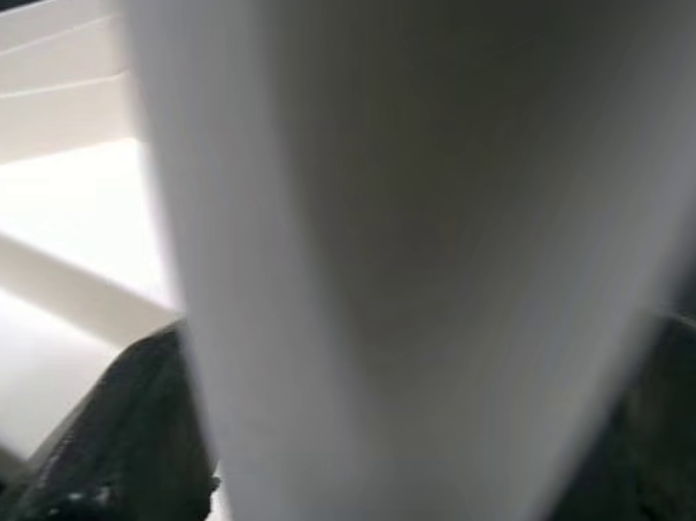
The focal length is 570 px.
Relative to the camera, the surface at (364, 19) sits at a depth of 7 centimeters.
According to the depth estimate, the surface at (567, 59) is 7 centimeters from the camera.
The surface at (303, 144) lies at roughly 7 centimeters from the camera.
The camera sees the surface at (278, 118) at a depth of 8 centimeters.
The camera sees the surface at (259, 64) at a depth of 9 centimeters.
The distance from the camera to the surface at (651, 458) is 7 centimeters.
